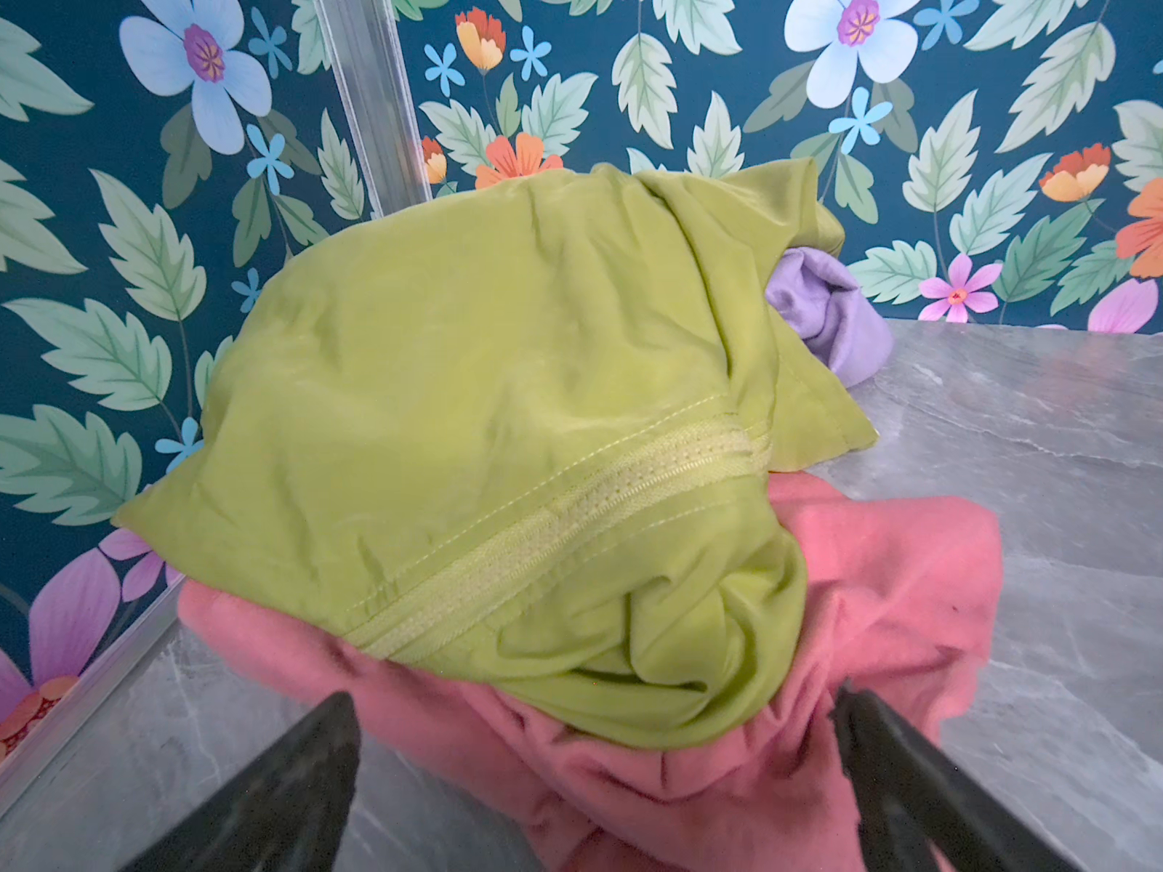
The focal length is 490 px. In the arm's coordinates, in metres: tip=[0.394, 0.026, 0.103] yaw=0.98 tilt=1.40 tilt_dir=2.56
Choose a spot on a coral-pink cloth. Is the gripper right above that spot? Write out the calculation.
Coral-pink cloth: at (742, 804)
Going straight down, the gripper lands at: (606, 841)
Error right in the picture ≈ 0.038 m
Error up in the picture ≈ 0.008 m
Picture right, in the arm's axes = (cos(yaw), sin(yaw)) = (cos(0.98), sin(0.98)) = (0.557, 0.830)
Picture up, in the arm's axes = (-sin(yaw), cos(yaw)) = (-0.830, 0.557)
Move = error right × picture right + error up × picture up = 0.038 × (0.557, 0.830) + 0.008 × (-0.830, 0.557) = (0.015, 0.036) m
New position = tip + move = (0.394, 0.026) + (0.015, 0.036) = (0.409, 0.062) m
Length of the move = √(0.015² + 0.036²) = 0.039 m
Lined up (within 0.02 m)? 0.039 ≥ 0.02, so no
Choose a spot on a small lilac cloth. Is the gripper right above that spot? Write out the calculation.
Small lilac cloth: at (815, 292)
Going straight down, the gripper lands at: (606, 841)
Error right in the picture ≈ 0.118 m
Error up in the picture ≈ 0.215 m
Picture right, in the arm's axes = (cos(yaw), sin(yaw)) = (cos(0.98), sin(0.98)) = (0.557, 0.830)
Picture up, in the arm's axes = (-sin(yaw), cos(yaw)) = (-0.830, 0.557)
Move = error right × picture right + error up × picture up = 0.118 × (0.557, 0.830) + 0.215 × (-0.830, 0.557) = (-0.113, 0.218) m
New position = tip + move = (0.394, 0.026) + (-0.113, 0.218) = (0.281, 0.244) m
Length of the move = √((-0.113)² + 0.218²) = 0.246 m
Lined up (within 0.02 m)? 0.246 ≥ 0.02, so no
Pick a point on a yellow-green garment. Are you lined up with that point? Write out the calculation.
Yellow-green garment: at (519, 389)
Going straight down, the gripper lands at: (606, 841)
Error right in the picture ≈ -0.028 m
Error up in the picture ≈ 0.097 m
Picture right, in the arm's axes = (cos(yaw), sin(yaw)) = (cos(0.98), sin(0.98)) = (0.557, 0.830)
Picture up, in the arm's axes = (-sin(yaw), cos(yaw)) = (-0.830, 0.557)
Move = error right × picture right + error up × picture up = -0.028 × (0.557, 0.830) + 0.097 × (-0.830, 0.557) = (-0.096, 0.031) m
New position = tip + move = (0.394, 0.026) + (-0.096, 0.031) = (0.298, 0.057) m
Length of the move = √((-0.096)² + 0.031²) = 0.101 m
Lined up (within 0.02 m)? 0.101 ≥ 0.02, so no
